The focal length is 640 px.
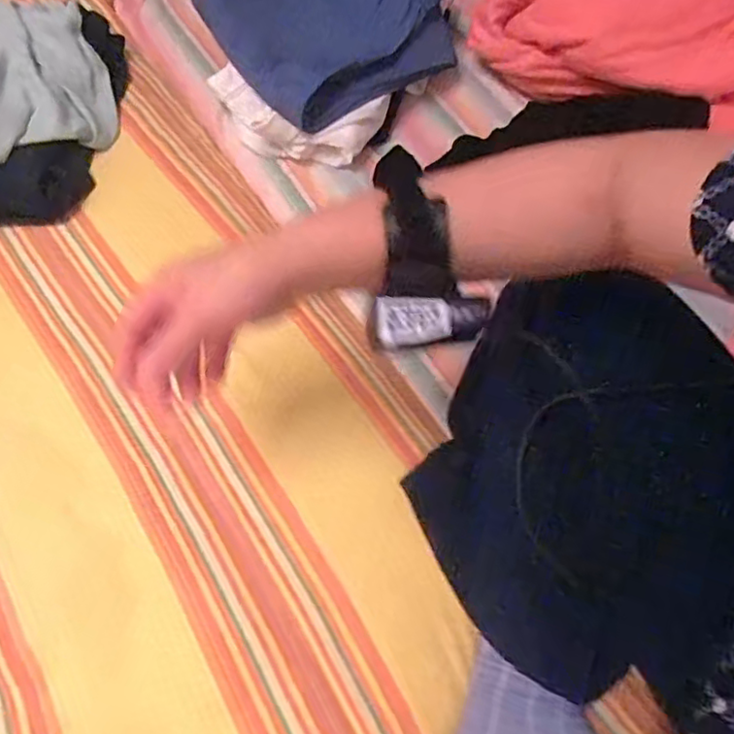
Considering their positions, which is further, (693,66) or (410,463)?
(693,66)

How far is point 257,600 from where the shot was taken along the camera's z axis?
52.6cm

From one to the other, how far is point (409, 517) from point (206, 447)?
18.3 cm

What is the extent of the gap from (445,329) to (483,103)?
551mm

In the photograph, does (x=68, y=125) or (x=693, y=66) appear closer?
(x=68, y=125)

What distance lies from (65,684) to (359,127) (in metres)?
0.60

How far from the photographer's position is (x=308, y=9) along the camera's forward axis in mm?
701

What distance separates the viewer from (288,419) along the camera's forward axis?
577mm

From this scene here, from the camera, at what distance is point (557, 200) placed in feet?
1.17

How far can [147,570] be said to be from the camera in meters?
0.53

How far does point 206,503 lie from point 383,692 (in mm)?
195

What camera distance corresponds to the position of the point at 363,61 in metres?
0.69

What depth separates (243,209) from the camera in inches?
27.37

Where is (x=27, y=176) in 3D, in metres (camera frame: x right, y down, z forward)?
(-0.361, -0.201, 0.627)

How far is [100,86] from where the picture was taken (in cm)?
69.2

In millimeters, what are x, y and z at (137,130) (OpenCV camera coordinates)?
(-274, -281, 713)

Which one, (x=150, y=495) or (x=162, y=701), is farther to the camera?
(x=150, y=495)

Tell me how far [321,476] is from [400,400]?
108 millimetres

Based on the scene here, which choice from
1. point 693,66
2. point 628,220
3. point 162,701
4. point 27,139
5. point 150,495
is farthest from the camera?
point 693,66

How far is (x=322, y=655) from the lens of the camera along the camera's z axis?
1.705 feet

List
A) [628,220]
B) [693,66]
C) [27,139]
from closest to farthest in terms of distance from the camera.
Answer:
[628,220]
[27,139]
[693,66]

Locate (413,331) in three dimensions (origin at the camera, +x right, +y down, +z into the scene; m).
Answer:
(0.024, -0.021, 0.365)

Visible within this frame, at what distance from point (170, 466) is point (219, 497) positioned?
0.169 ft
